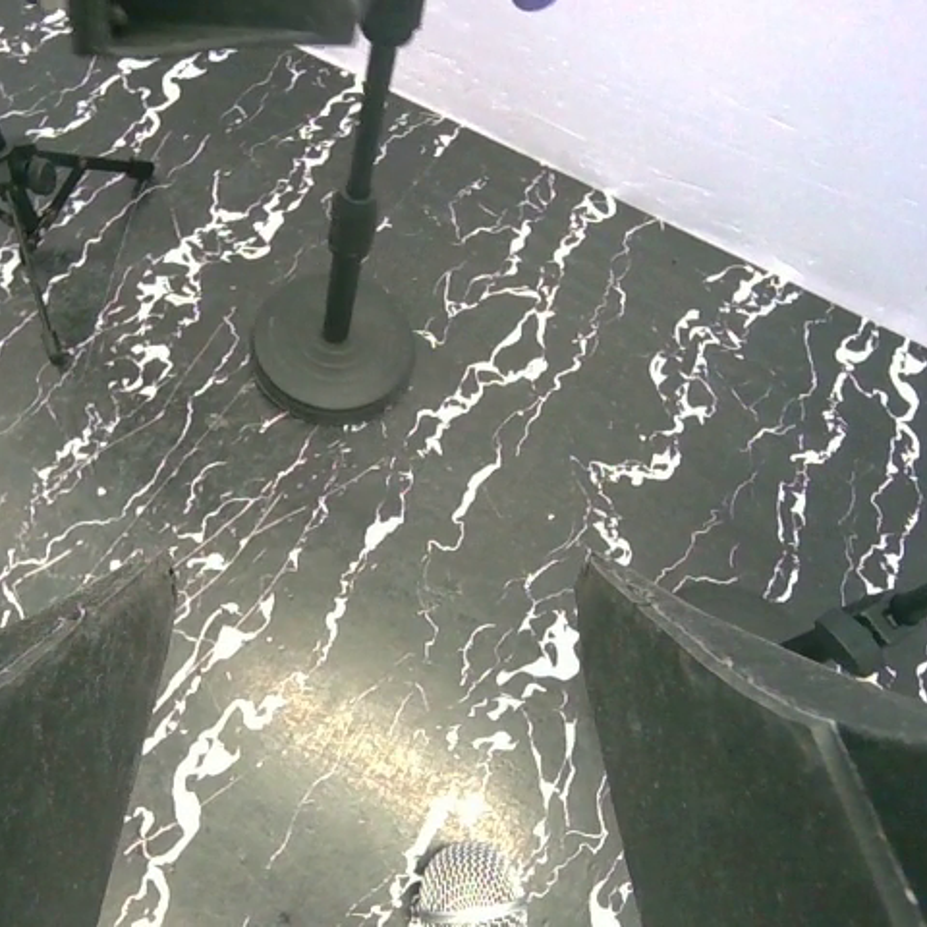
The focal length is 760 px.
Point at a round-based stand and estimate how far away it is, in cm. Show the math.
Position in the image: (333, 385)
Endpoints: (252, 350), (414, 350)
Size in pixels = 414 - 252 = 162 px
Physical size ≈ 10.6 cm
Distance = focal length × physical size / size in pixels = 760 × 10.6 / 162 = 49.7 cm
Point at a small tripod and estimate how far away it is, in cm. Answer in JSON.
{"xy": [20, 168], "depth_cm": 46.4}
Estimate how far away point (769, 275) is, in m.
0.580
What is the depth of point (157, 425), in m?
0.479
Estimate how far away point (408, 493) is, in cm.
47.4
